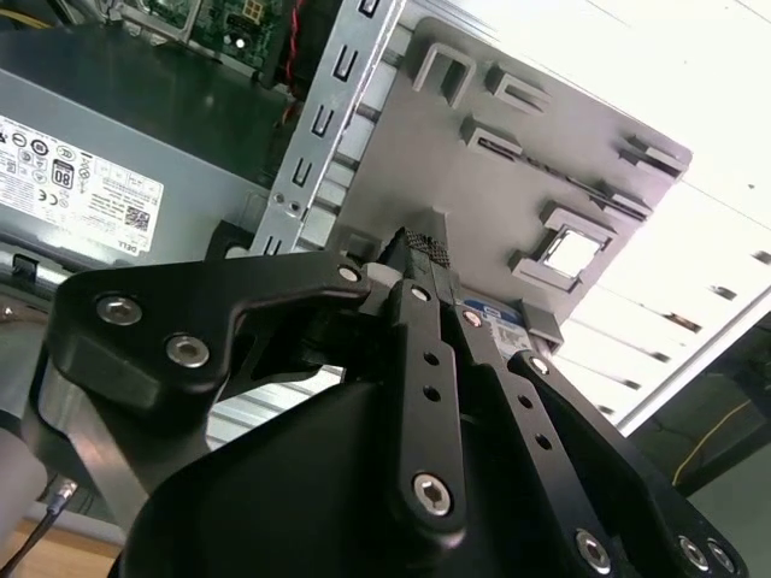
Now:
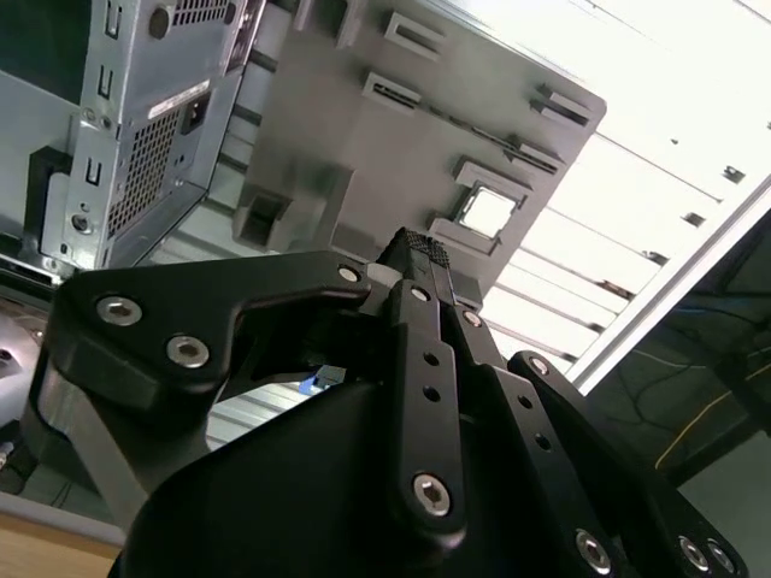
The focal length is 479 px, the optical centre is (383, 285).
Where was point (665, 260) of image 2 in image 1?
[733, 295]
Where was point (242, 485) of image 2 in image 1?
on the gripper
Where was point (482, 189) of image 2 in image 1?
[569, 232]
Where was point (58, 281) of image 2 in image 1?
hidden
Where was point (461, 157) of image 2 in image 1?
[550, 202]
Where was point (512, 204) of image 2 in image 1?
[597, 246]
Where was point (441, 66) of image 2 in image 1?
[539, 120]
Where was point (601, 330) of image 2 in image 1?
[666, 359]
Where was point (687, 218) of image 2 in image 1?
[757, 256]
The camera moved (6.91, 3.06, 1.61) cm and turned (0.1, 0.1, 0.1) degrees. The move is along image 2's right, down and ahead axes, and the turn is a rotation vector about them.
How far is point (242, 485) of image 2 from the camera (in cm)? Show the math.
Match in image 1: it moves with the camera, so can't triangulate
Depth ≈ 6.2 cm
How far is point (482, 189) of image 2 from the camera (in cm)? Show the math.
Match in image 1: (569, 232)
Lens distortion: small
Without the rotation = (569, 232) rotated by (-0.1, -0.1, -0.1) degrees = (568, 233)
Shift in x = 568 - 482 = 86 px
Pixels from centre = 568 - 383 = 185 px
Depth = (focal length × move right - pixels from centre × move ahead) / shift = (479 × 6.91 - 185 × 1.61) / 86 = (3309.89 - 297.85) / 86 = 3012.04 / 86 = 35.0 cm
